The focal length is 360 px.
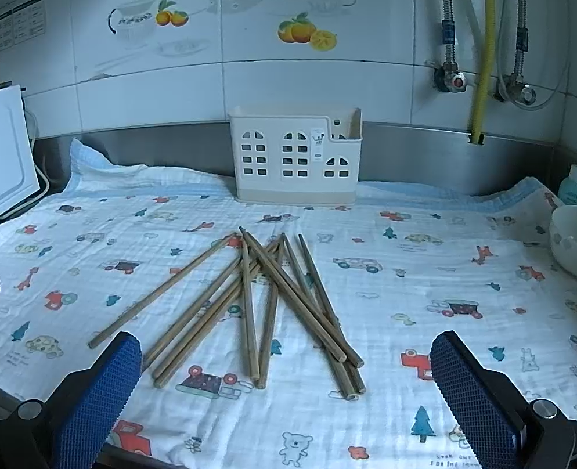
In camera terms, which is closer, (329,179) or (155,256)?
(155,256)

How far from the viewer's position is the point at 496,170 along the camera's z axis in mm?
573

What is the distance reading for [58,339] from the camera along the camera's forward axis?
0.287 meters

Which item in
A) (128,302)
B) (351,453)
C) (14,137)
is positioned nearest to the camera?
(351,453)

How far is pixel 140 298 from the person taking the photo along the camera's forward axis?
350 millimetres

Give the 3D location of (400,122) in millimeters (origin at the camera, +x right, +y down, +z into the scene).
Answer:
(197, -196, 584)

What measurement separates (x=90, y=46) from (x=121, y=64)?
8.9 cm

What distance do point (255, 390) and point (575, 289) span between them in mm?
391

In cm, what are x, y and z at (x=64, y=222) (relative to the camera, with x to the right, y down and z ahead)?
(-37.5, -2.0, 51.4)

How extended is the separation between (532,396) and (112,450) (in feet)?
1.061

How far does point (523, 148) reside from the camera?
1.793 feet

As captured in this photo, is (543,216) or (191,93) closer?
(543,216)

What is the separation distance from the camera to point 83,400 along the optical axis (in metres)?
0.069

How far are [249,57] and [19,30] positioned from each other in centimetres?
57.0

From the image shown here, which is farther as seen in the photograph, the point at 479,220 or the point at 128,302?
the point at 479,220

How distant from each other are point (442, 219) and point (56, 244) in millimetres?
577

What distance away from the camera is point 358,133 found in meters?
0.515

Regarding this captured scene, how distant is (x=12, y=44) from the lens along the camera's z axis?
1.827 ft

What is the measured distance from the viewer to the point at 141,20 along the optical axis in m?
0.536

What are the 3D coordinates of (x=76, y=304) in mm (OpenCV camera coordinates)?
(-230, 76, 334)

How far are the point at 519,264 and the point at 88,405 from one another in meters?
0.464

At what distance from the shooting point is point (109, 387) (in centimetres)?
8.3

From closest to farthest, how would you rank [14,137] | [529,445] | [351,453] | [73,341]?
[529,445] → [351,453] → [73,341] → [14,137]
